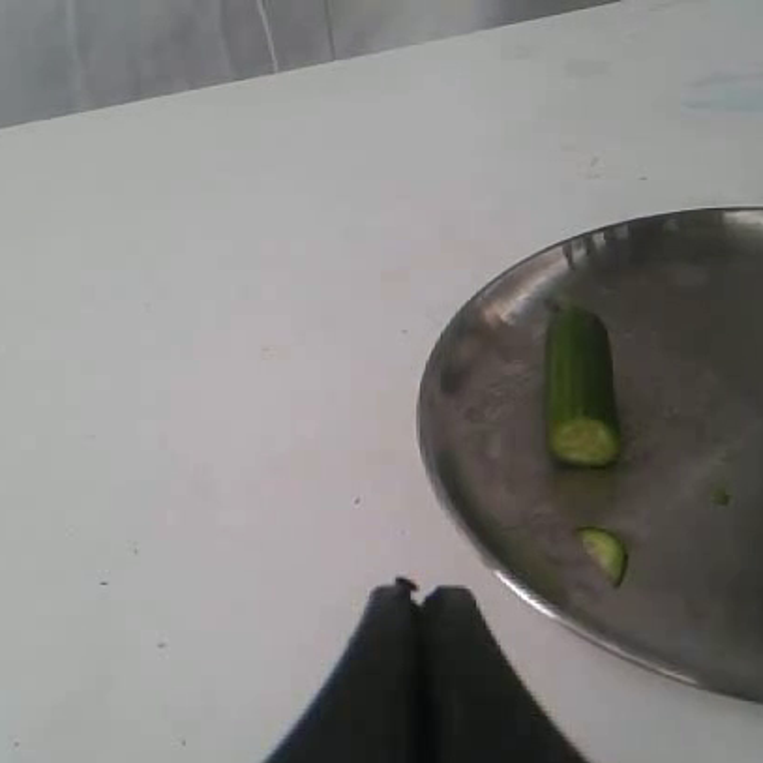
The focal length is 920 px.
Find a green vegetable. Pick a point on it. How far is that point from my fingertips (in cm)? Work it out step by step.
Where the fingertips would meet: at (420, 654), depth ~ 12.0 cm
Green vegetable: at (583, 426), depth ~ 32.1 cm
Ahead = object depth - fingertip depth = 32.1 - 12.0 = 20.1 cm
Right of the fingertips ~ 6.0 cm
Down from the fingertips ~ -2.5 cm
Distance = sqrt(ahead**2 + right**2 + down**2) = sqrt(20.1**2 + 6.0**2 + (-2.5)**2) = 21.1 cm
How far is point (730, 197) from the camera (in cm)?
48.6
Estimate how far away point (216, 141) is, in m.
0.638
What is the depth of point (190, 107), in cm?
70.1
